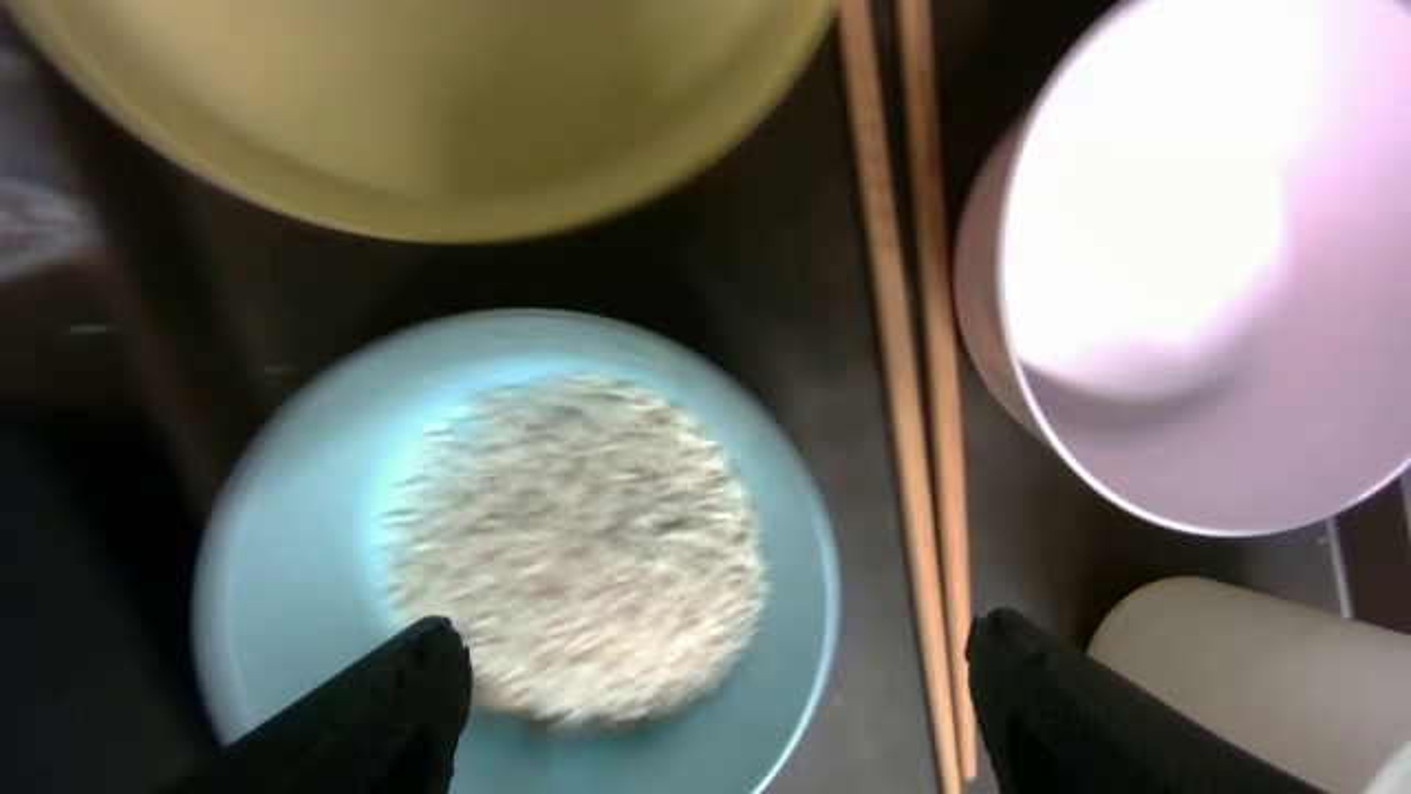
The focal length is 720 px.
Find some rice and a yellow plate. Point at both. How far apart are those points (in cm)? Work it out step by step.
Rice: pixel (576, 528), depth ~ 17.8 cm
Yellow plate: pixel (408, 120), depth ~ 16.8 cm
Gap across the image ~ 10.5 cm
Depth gap = 17.8 - 16.8 = 1.0 cm
Total distance = sqrt(gap across the image**2 + depth gap**2) = sqrt(10.5**2 + 1.0**2) = 10.5 cm
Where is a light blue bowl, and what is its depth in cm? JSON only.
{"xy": [292, 614], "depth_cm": 16.0}
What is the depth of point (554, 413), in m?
0.17
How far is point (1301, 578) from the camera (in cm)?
21.0
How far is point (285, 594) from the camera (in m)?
0.16
